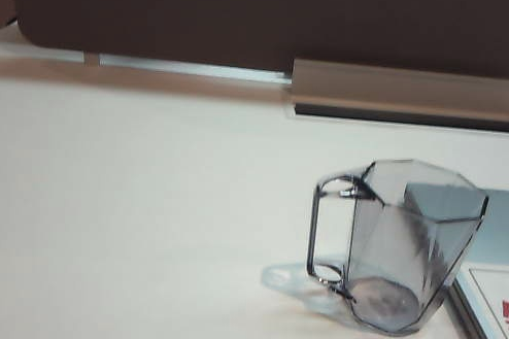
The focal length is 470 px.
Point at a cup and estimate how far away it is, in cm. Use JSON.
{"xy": [408, 281], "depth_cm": 29.3}
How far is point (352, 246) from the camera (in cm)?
30.4
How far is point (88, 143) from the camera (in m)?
0.512
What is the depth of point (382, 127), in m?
0.657
